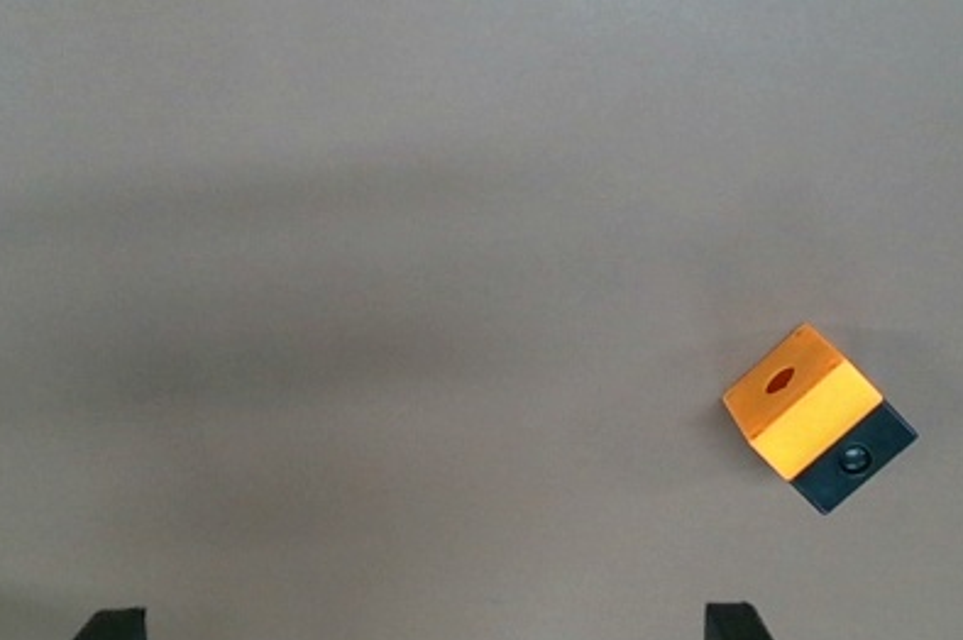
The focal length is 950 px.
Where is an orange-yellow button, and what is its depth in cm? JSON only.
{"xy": [802, 399], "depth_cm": 52.2}
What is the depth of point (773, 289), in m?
0.581
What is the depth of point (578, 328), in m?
0.589
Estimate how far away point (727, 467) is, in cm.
61.1
